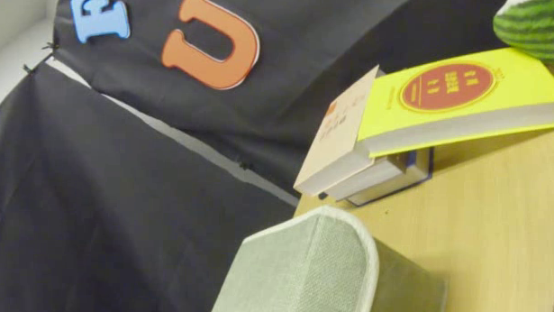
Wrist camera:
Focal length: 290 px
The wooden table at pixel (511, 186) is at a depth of 25.4 cm.
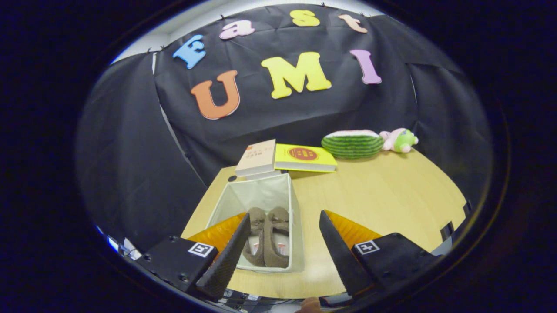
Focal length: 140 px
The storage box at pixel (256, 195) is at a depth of 40.5 cm.
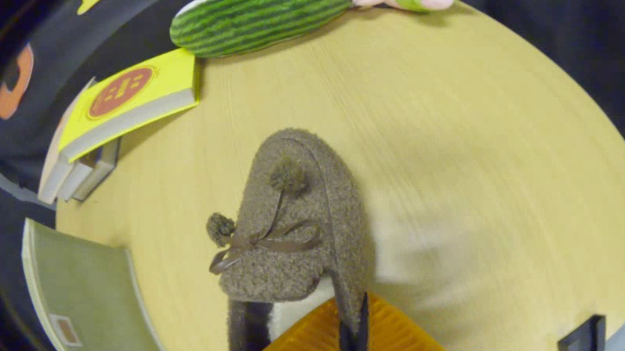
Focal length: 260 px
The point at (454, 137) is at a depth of 20.5 cm.
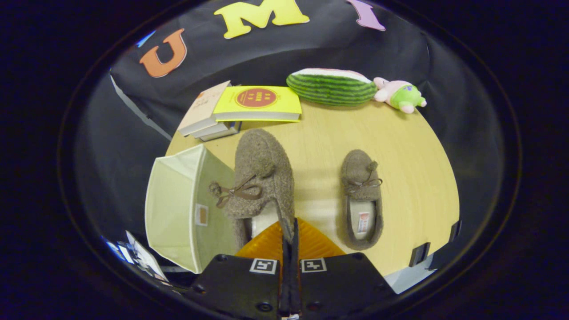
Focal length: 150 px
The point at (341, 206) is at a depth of 29.9 cm.
